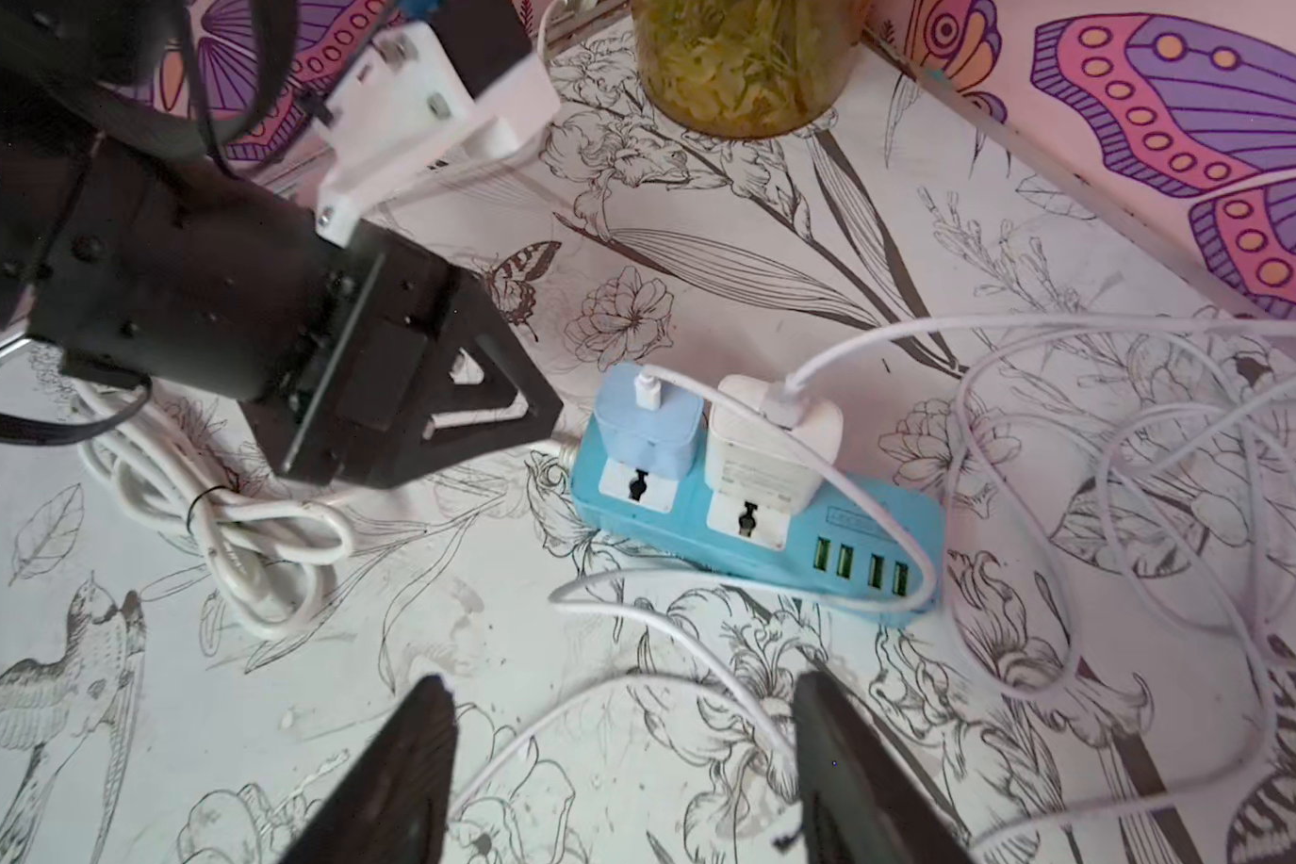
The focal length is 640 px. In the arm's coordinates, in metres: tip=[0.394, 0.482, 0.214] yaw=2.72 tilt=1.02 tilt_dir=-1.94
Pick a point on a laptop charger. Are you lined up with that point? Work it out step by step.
Laptop charger: pixel (768, 432)
Going straight down, the gripper lands at: (658, 750)
Gap right in the picture: about 0.044 m
Gap up in the picture: about 0.091 m
Picture right, in the arm's axes = (cos(yaw), sin(yaw)) = (cos(2.72), sin(2.72)) = (-0.912, 0.409)
Picture up, in the arm's axes = (-sin(yaw), cos(yaw)) = (-0.409, -0.912)
Move = gap right * picture right + gap up * picture up = 0.044 * (-0.912, 0.409) + 0.091 * (-0.409, -0.912) = (-0.077, -0.065) m
Target = tip + move = (0.394, 0.482) + (-0.077, -0.065) = (0.317, 0.417) m
Length of the move = sqrt((-0.077)^2 + (-0.065)^2) = 0.101 m
Lined up (within 0.02 m)? 0.101 >= 0.02, so no
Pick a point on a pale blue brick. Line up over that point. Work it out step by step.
Pale blue brick: pixel (648, 422)
Going straight down, the gripper lands at: (658, 750)
Gap right in the picture: about -0.001 m
Gap up in the picture: about 0.104 m
Picture right, in the arm's axes = (cos(yaw), sin(yaw)) = (cos(2.72), sin(2.72)) = (-0.912, 0.409)
Picture up, in the arm's axes = (-sin(yaw), cos(yaw)) = (-0.409, -0.912)
Move = gap right * picture right + gap up * picture up = -0.001 * (-0.912, 0.409) + 0.104 * (-0.409, -0.912) = (-0.042, -0.095) m
Target = tip + move = (0.394, 0.482) + (-0.042, -0.095) = (0.352, 0.387) m
Length of the move = sqrt((-0.042)^2 + (-0.095)^2) = 0.104 m
Lined up before the move (within 0.02 m)? 0.104 >= 0.02, so no
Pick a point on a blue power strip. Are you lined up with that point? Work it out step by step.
Blue power strip: pixel (768, 527)
Going straight down, the gripper lands at: (658, 750)
Gap right in the picture: about 0.049 m
Gap up in the picture: about 0.076 m
Picture right, in the arm's axes = (cos(yaw), sin(yaw)) = (cos(2.72), sin(2.72)) = (-0.912, 0.409)
Picture up, in the arm's axes = (-sin(yaw), cos(yaw)) = (-0.409, -0.912)
Move = gap right * picture right + gap up * picture up = 0.049 * (-0.912, 0.409) + 0.076 * (-0.409, -0.912) = (-0.076, -0.049) m
Target = tip + move = (0.394, 0.482) + (-0.076, -0.049) = (0.318, 0.433) m
Length of the move = sqrt((-0.076)^2 + (-0.049)^2) = 0.090 m
Lined up (within 0.02 m)? 0.090 >= 0.02, so no
